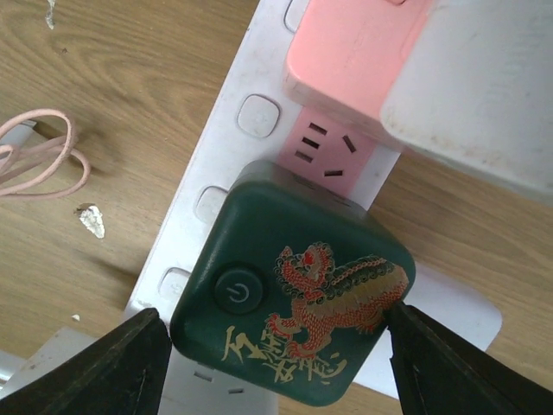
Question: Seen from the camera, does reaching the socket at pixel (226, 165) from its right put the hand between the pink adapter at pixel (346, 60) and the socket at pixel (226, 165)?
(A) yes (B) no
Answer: A

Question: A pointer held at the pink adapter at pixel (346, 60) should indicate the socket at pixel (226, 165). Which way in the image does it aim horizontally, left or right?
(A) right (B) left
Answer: B

